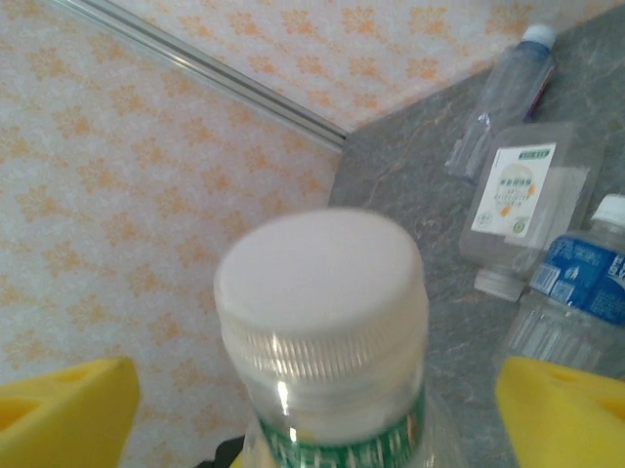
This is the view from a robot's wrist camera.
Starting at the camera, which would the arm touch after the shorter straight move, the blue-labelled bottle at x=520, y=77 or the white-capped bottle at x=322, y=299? the white-capped bottle
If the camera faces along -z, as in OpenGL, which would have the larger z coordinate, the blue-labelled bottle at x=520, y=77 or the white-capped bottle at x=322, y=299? the white-capped bottle
